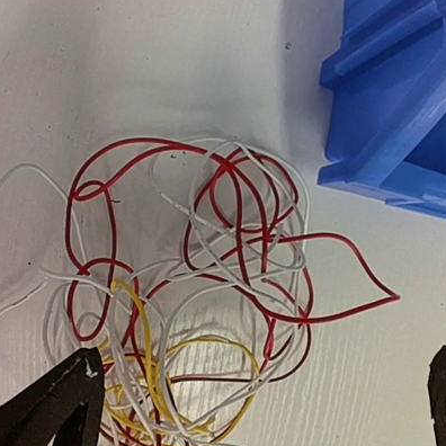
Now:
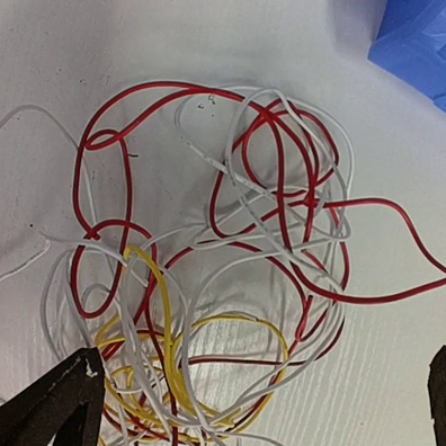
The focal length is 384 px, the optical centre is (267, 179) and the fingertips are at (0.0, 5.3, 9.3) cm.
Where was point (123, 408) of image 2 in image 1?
[115, 422]
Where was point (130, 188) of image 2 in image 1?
[114, 231]
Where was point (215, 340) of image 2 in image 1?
[194, 361]
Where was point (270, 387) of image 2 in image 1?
[245, 402]
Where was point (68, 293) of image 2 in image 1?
[63, 321]
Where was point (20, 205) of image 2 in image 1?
[19, 246]
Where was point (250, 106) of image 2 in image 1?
[212, 158]
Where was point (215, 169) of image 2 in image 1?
[184, 213]
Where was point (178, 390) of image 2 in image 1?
[161, 405]
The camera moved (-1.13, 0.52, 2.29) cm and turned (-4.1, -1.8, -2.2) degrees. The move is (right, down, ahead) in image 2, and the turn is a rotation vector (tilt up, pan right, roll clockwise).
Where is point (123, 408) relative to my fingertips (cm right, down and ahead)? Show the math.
Match in image 1: (115, 422)
Lens distortion: too large to triangulate
Depth ≈ 13.9 cm
Right of the camera ≈ -6.3 cm
Down from the camera ≈ 10.0 cm
From the fingertips = (right, down, depth) - fingertips = (-6.3, 10.0, 13.9) - (0.0, 5.3, 9.3) = (-6.3, 4.7, 4.6) cm
Would the fingertips close on that exact spot? no
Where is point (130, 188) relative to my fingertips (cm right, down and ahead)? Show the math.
Match in image 1: (114, 231)
Lens distortion: too large to triangulate
Depth ≈ 14.9 cm
Right of the camera ≈ -5.6 cm
Down from the camera ≈ 0.4 cm
From the fingertips = (right, down, depth) - fingertips = (-5.6, 0.4, 14.9) - (0.0, 5.3, 9.3) = (-5.6, -4.9, 5.6) cm
Would the fingertips close on that exact spot? no
